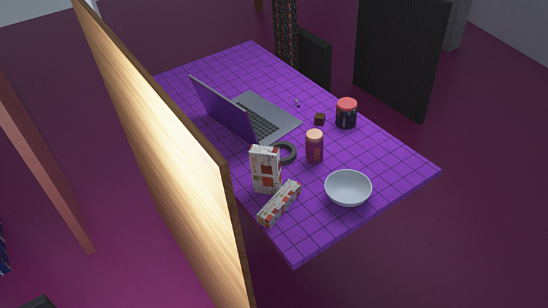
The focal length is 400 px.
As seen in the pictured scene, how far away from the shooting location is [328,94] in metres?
1.742

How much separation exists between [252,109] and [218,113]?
0.567 feet

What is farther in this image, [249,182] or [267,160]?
[249,182]

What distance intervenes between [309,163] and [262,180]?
212mm

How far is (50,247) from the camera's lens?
228.8 centimetres

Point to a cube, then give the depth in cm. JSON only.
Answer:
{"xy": [319, 119], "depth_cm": 156.4}

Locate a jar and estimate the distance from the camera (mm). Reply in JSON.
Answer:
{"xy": [346, 113], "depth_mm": 1497}

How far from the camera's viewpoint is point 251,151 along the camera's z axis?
4.024 ft

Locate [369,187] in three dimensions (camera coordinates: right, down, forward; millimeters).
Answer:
(305, 106, 1275)

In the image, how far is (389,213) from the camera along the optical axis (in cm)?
231.0

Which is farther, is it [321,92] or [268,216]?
[321,92]

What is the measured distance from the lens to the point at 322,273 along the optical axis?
2057 millimetres

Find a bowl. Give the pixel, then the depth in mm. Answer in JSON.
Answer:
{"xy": [348, 187], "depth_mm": 1330}

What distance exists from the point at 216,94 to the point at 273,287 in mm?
1085

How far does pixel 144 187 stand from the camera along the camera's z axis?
259.4 cm

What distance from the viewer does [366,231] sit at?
7.317ft

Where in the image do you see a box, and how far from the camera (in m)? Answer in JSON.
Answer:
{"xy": [279, 203], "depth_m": 1.254}

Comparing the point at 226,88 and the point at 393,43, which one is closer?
the point at 226,88

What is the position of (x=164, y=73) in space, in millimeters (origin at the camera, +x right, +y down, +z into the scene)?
(-535, -394, 1963)

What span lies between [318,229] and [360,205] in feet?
0.549

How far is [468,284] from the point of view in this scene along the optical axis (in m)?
1.962
